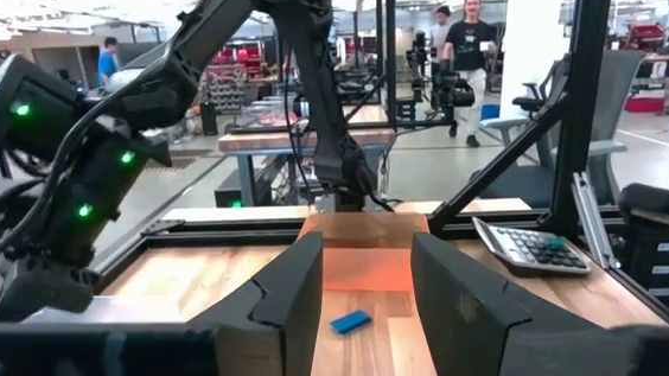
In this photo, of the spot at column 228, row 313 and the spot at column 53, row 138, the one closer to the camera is the spot at column 228, row 313.
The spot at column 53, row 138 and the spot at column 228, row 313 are 0.347 m apart.
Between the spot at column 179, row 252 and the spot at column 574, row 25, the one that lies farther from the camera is the spot at column 179, row 252.
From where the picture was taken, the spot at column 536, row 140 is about 0.604 m away.
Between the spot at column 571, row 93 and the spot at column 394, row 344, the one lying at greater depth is the spot at column 571, row 93.
